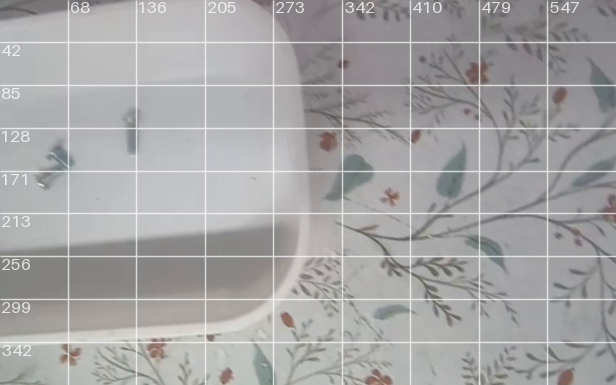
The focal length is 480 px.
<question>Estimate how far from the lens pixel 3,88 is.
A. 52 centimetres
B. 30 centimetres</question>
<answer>B</answer>
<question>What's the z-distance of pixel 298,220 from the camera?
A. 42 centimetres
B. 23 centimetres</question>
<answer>B</answer>
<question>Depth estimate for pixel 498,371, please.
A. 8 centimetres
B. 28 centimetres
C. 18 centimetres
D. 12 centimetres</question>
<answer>B</answer>
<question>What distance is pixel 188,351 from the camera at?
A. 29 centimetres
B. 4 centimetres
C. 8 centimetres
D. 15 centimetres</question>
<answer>A</answer>
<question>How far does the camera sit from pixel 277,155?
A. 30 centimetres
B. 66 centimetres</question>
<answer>A</answer>
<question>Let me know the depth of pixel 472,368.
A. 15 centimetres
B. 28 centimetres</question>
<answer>B</answer>
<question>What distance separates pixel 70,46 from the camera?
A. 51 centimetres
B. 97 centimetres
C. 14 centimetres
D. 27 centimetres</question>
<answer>D</answer>
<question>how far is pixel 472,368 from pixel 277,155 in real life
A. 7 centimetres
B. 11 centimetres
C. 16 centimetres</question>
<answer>C</answer>
